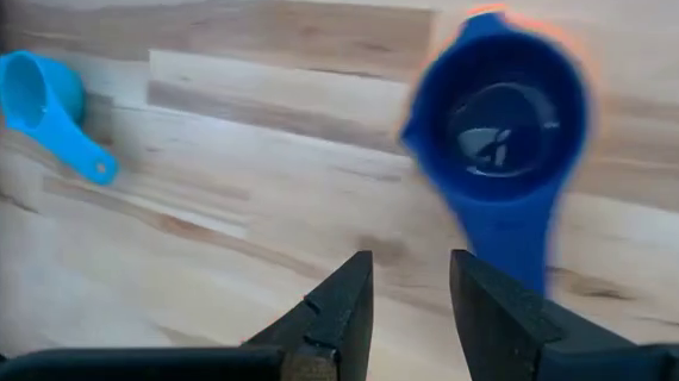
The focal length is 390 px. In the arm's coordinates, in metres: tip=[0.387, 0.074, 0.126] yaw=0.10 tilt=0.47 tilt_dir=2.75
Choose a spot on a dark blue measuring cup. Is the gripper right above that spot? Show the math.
Dark blue measuring cup: pixel (503, 116)
Spot straight below the gripper: (468, 221)
Error right in the image ≈ 0.008 m
Error up in the image ≈ 0.049 m
Image right, in the arm's axes = (cos(yaw), sin(yaw)) = (cos(0.10), sin(0.10)) = (0.995, 0.100)
Image up, in the arm's axes = (-sin(yaw), cos(yaw)) = (-0.100, 0.995)
Move = error right × image right + error up × image up = 0.008 × (0.995, 0.100) + 0.049 × (-0.100, 0.995) = (0.003, 0.050) m
Goal = tip + move = (0.387, 0.074) + (0.003, 0.050) = (0.390, 0.124) m
Distance to move = √(0.003² + 0.050²) = 0.050 m
Lined up (within 0.02 m)? 0.050 ≥ 0.02, so no
